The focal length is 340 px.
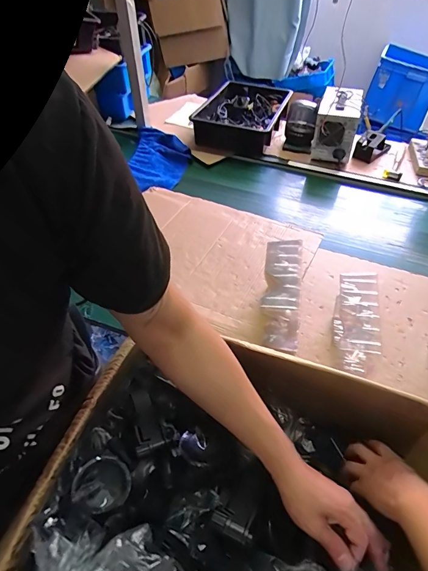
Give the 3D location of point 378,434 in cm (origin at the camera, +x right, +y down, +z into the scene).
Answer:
(25.0, 22.3, 49.6)

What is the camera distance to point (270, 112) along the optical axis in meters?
1.125

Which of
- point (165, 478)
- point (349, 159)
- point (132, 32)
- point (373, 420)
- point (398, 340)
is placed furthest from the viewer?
point (349, 159)

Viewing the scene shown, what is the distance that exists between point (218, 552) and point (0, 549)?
0.240 m

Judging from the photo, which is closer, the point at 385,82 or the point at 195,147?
the point at 195,147

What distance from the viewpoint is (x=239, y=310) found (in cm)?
71.3

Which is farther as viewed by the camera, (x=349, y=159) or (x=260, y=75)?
(x=260, y=75)

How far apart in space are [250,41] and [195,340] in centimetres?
193.4

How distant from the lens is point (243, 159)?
1.044m

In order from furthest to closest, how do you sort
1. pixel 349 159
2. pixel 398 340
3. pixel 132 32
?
1. pixel 349 159
2. pixel 132 32
3. pixel 398 340

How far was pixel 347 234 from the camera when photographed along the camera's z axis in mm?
877

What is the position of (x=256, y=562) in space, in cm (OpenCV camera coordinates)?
(5.4, 34.0, 41.9)

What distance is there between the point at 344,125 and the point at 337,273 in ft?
1.508

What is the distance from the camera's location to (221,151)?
104.3 centimetres

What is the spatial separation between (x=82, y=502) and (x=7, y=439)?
12.4 cm

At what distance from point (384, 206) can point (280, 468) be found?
0.788 meters

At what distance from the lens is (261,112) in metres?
1.128

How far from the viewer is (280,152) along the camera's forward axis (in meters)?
1.067

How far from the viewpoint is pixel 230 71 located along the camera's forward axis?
1.898 m

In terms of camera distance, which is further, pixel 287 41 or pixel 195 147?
pixel 287 41

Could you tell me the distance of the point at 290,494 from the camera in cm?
38.9

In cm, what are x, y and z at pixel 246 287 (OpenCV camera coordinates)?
(7.5, 0.3, 73.8)

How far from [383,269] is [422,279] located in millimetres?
89
